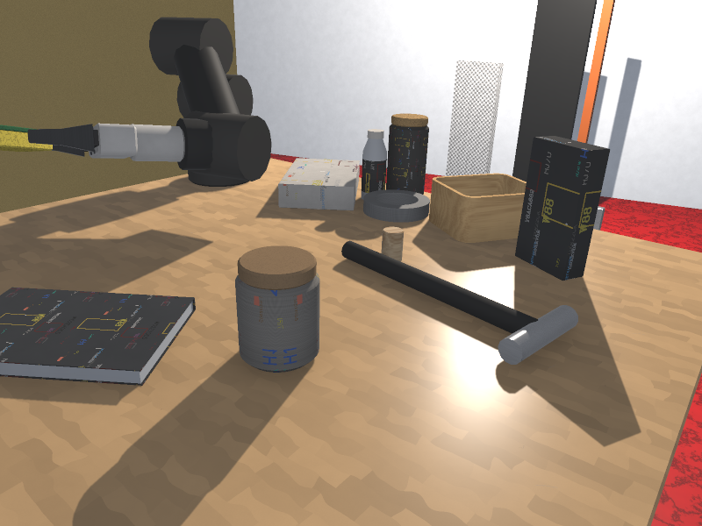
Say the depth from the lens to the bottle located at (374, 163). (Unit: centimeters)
99.5 cm

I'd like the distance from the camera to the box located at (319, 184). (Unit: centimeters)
95.8 cm

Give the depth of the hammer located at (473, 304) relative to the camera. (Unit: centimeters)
60.5 cm

